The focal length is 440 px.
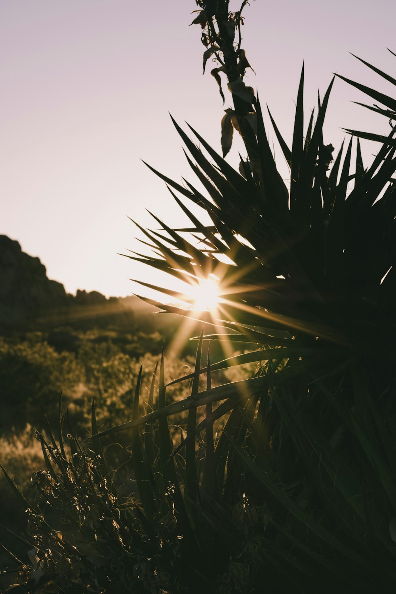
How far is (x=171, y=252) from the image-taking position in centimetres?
255

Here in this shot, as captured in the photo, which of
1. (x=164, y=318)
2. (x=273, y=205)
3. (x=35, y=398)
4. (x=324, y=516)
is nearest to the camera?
(x=324, y=516)

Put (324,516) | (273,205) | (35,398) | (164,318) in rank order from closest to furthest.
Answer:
1. (324,516)
2. (273,205)
3. (35,398)
4. (164,318)

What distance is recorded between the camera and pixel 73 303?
59.5 metres

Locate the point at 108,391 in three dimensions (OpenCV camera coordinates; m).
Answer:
(-2.83, 2.99, 13.95)

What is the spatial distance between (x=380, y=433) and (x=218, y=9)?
2374 millimetres

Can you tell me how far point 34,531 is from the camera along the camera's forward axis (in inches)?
93.7

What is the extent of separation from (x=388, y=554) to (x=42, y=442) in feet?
6.39

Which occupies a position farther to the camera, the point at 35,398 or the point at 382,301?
the point at 35,398

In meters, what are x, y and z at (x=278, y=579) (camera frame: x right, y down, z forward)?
(0.36, 1.27, 1.99)

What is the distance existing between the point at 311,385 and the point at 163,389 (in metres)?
0.87

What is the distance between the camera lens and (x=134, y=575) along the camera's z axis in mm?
2123

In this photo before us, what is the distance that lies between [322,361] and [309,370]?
9 centimetres

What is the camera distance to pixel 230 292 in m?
2.31

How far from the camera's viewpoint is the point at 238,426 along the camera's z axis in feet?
8.84

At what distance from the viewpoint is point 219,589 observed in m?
2.02

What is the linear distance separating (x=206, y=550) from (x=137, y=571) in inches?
15.1

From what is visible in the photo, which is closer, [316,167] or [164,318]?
[316,167]

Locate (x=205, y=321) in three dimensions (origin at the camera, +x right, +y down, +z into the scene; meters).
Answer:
(0.04, 0.14, 2.54)

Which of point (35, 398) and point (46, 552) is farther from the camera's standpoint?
point (35, 398)

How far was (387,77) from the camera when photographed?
288 centimetres

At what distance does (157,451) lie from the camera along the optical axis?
311 centimetres

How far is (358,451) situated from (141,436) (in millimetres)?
1419
